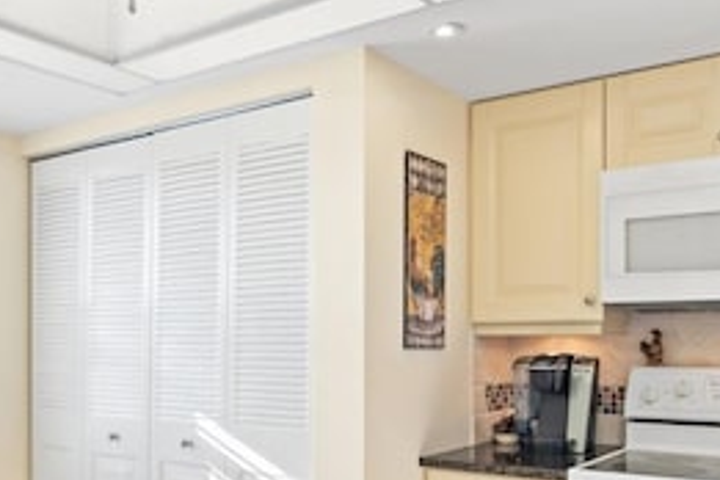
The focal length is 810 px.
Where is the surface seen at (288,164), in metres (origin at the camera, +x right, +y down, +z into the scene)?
(-0.24, -0.24, 2.74)

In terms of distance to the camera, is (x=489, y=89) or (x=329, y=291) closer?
(x=329, y=291)

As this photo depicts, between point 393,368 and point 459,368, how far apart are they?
18.9 inches

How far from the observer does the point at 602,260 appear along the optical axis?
2.75m

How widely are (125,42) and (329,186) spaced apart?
2.55 feet

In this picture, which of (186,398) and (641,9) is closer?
(641,9)

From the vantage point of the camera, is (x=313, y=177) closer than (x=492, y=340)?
Yes

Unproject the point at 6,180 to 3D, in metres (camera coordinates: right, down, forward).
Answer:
(-1.52, -0.24, 3.50)

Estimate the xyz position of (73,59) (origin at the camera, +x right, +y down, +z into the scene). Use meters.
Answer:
(-0.90, -0.55, 2.59)

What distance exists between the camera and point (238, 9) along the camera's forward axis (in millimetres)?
2387

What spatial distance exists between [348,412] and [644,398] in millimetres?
1084

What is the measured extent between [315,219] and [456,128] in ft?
2.43

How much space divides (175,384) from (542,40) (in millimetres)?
1697

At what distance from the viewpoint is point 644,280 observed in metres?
2.65

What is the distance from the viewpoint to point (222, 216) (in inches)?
113

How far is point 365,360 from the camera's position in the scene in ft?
8.11

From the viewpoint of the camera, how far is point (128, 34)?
2600mm

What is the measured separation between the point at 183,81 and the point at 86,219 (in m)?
0.84

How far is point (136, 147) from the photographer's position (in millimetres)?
3169

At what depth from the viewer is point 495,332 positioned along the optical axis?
3061 millimetres

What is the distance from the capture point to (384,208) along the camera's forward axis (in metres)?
2.62
